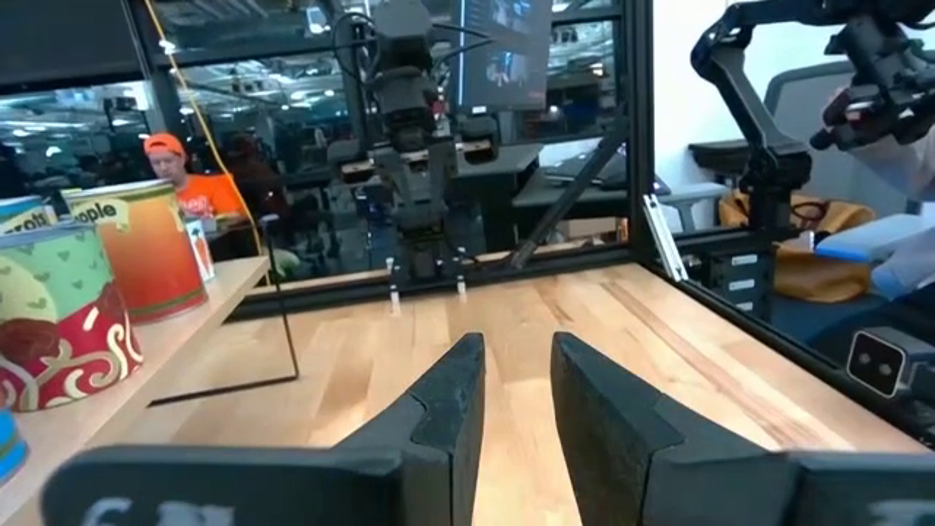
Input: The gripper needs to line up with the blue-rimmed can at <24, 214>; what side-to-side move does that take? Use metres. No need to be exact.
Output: 0.33 m to the left
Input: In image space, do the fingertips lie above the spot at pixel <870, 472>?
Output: yes
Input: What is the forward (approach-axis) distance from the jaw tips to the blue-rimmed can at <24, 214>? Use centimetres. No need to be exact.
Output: 23 cm
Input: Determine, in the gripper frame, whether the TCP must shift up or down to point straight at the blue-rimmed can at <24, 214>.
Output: down
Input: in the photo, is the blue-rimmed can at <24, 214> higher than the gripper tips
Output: yes
